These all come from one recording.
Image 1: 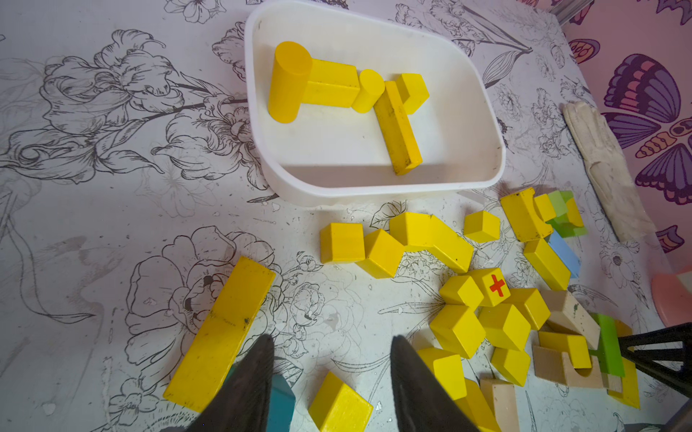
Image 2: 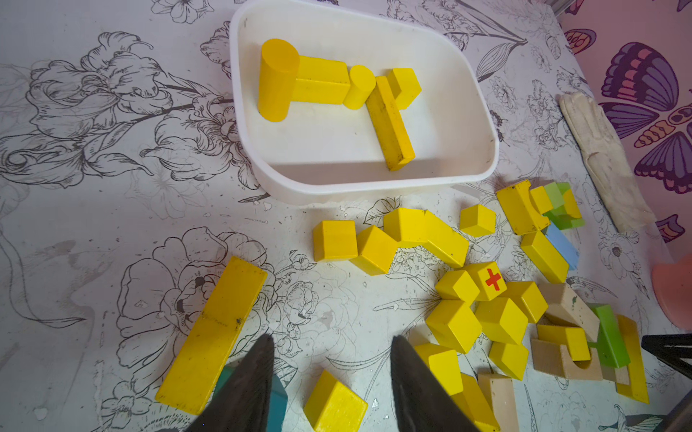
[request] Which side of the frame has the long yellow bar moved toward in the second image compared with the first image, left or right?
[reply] right
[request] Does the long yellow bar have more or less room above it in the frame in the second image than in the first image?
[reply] less
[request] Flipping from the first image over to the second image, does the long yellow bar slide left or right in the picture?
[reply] right
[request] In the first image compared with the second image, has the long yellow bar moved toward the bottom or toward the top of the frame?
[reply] toward the bottom
